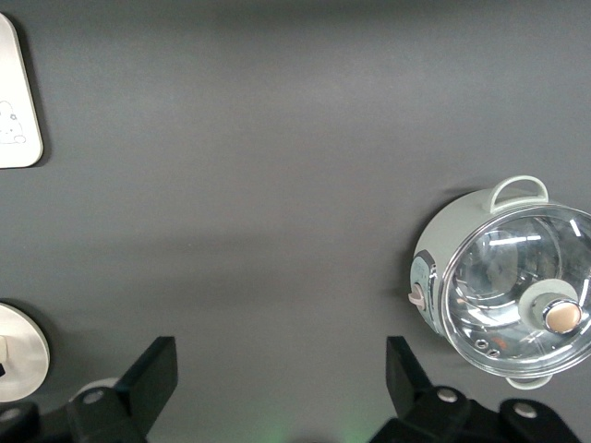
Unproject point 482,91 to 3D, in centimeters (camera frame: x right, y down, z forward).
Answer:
(27.2, -19.3, 52.2)

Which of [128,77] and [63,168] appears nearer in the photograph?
[128,77]

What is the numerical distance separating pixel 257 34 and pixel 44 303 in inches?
22.60

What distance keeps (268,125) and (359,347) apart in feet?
1.35

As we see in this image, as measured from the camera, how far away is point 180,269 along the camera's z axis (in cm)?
60.0

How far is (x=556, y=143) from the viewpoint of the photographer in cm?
53.9

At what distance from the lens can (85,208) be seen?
1.891ft

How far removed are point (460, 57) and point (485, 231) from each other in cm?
25.7

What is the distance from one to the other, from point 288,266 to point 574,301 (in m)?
0.38

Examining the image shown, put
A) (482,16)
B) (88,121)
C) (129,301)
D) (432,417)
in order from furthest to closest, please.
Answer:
(129,301) > (88,121) > (482,16) > (432,417)

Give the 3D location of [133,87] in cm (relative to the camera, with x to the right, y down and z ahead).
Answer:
(-24.5, -20.2, 52.8)

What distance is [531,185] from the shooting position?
0.55 m

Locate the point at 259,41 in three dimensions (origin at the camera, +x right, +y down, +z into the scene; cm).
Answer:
(-5.5, -26.0, 51.0)

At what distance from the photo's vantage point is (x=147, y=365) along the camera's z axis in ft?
0.41

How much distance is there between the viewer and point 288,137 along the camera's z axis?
54.3 centimetres

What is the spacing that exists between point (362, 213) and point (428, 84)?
0.21 m

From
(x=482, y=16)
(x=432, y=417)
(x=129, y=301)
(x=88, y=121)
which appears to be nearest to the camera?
(x=432, y=417)

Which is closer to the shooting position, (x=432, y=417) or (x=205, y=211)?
(x=432, y=417)

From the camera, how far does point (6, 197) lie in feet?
1.88

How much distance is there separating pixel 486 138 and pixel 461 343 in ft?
1.00

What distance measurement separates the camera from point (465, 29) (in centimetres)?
50.2

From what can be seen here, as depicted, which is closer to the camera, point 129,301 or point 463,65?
point 463,65

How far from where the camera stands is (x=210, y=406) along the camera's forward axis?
2.191 ft
